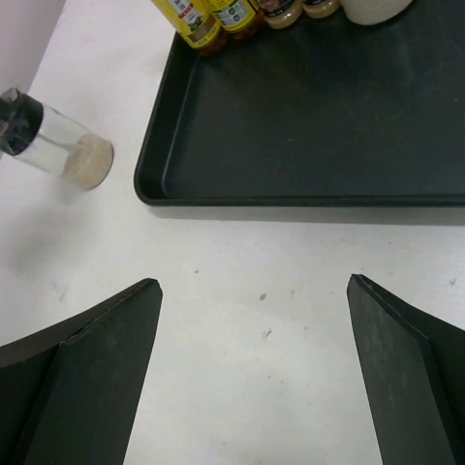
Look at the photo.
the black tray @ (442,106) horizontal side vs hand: Right.
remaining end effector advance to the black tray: 15.3 centimeters.
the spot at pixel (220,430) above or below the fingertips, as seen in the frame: Below.
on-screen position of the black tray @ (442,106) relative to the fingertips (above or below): Above.
